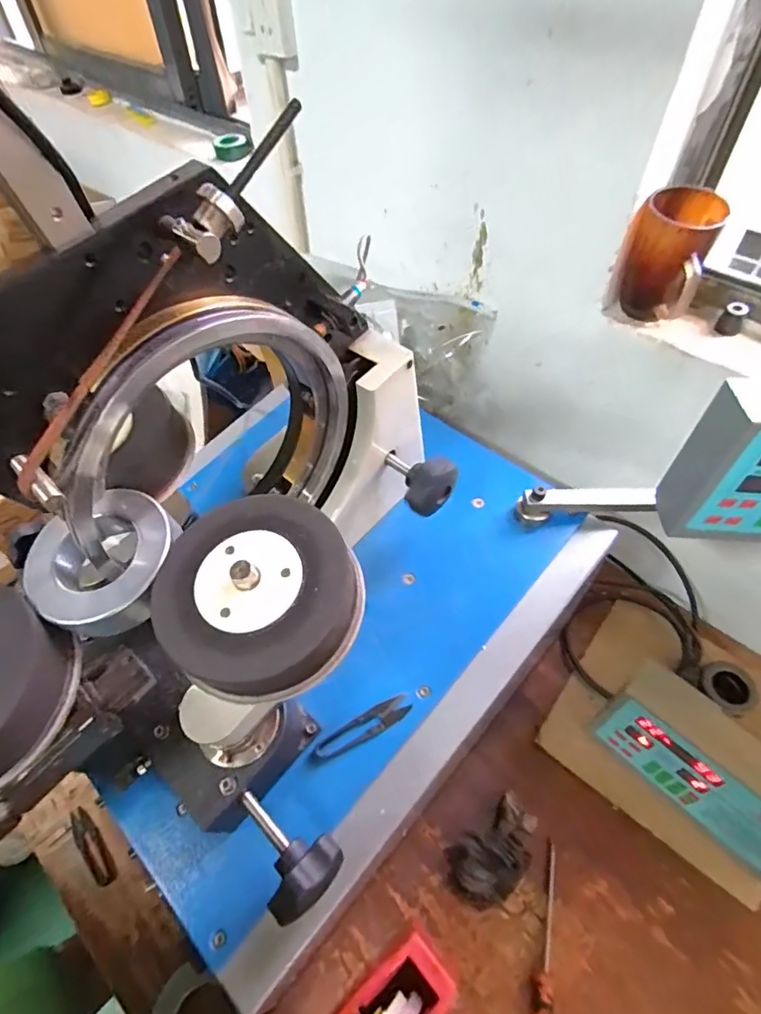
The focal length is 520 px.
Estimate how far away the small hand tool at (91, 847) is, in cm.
61.9
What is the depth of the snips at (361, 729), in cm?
49.3
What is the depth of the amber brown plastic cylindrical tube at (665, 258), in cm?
57.5
